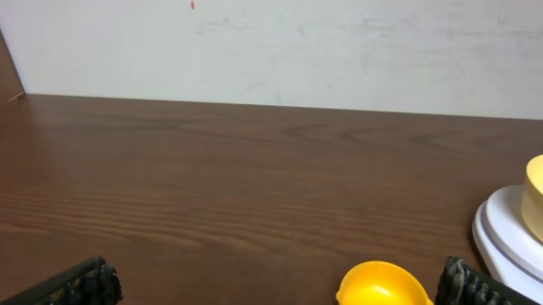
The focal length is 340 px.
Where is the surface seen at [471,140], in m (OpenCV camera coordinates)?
(0.303, -0.019, 0.501)

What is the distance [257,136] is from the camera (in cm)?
51.1

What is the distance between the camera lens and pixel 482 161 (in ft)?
1.460

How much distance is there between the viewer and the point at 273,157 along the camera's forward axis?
1.512 feet

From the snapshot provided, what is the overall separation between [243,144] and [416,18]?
328mm

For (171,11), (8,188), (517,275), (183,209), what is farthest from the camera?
(171,11)

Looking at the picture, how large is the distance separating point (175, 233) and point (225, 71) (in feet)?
1.111

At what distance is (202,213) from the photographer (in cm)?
36.3

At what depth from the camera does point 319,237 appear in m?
0.331

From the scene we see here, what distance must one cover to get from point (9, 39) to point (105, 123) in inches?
9.96

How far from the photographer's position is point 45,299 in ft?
0.232

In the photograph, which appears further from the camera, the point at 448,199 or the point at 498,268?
the point at 448,199

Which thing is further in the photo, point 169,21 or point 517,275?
point 169,21

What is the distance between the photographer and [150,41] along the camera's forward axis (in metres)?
0.582

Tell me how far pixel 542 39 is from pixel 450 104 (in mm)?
160

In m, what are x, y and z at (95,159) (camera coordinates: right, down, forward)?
(-0.235, 0.010, 0.458)

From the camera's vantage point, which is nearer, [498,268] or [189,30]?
[498,268]

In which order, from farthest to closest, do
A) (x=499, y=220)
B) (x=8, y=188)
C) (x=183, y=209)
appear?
(x=8, y=188) > (x=183, y=209) > (x=499, y=220)

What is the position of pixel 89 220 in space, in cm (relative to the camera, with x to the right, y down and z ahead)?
(-19.1, 7.1, 35.7)

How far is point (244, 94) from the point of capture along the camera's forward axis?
612mm

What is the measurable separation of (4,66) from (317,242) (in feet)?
2.122

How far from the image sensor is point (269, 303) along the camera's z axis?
0.271 meters

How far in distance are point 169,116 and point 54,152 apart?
6.86 inches
